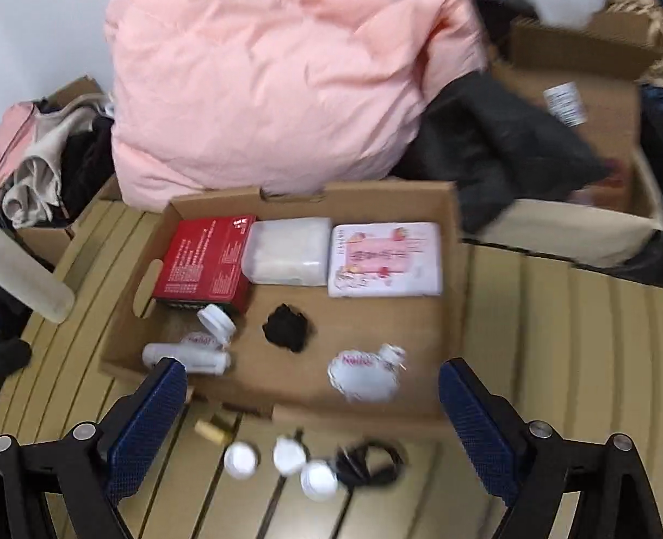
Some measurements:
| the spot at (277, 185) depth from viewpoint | 12.8 inches |
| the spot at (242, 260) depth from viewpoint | 12.6 inches |
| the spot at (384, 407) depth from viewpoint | 10.2 inches |
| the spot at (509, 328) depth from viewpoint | 10.8 inches |
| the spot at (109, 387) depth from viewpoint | 12.4 inches |
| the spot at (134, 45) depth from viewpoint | 10.4 inches |
